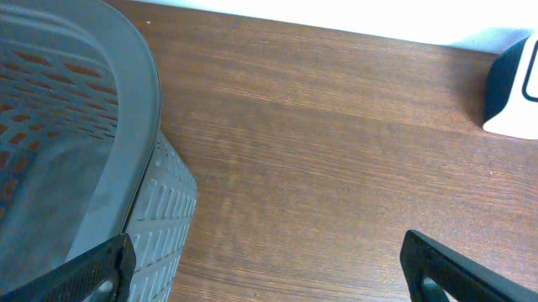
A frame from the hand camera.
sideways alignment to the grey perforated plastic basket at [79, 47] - left: 12.5 centimeters
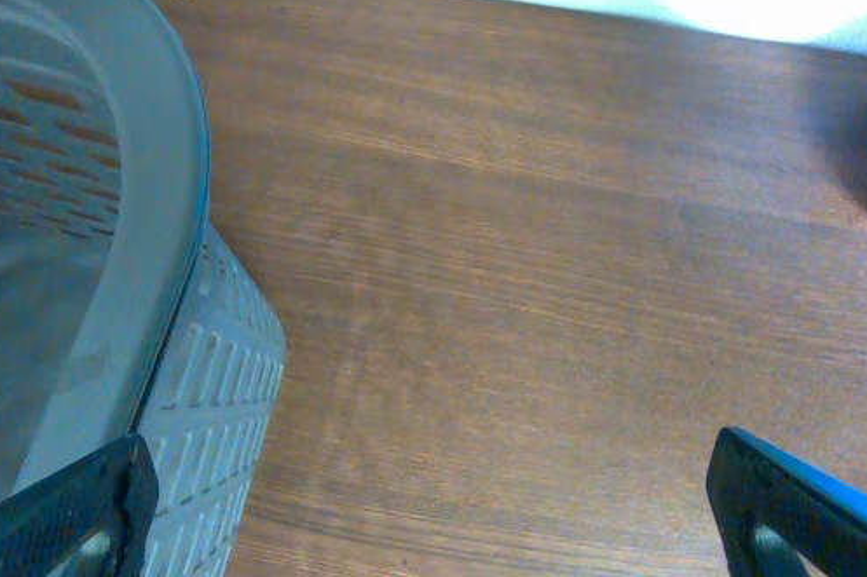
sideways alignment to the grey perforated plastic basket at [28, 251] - left: 28.1 centimeters
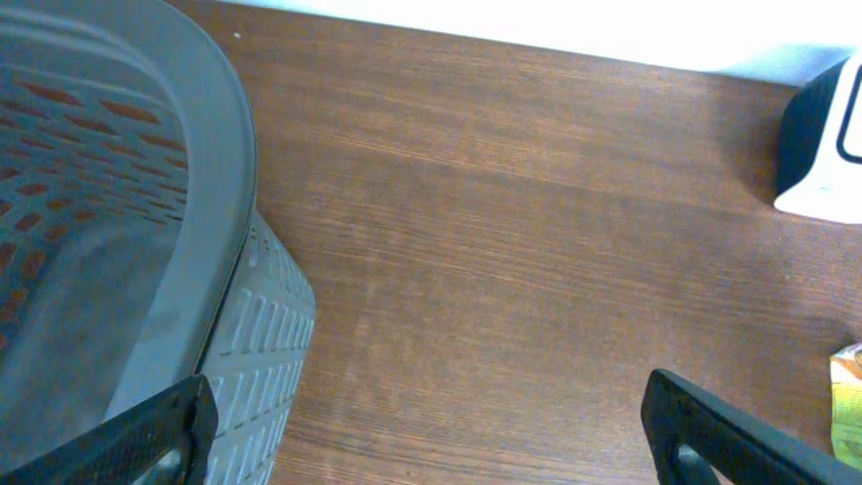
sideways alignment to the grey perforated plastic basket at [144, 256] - left: 25.4 centimeters
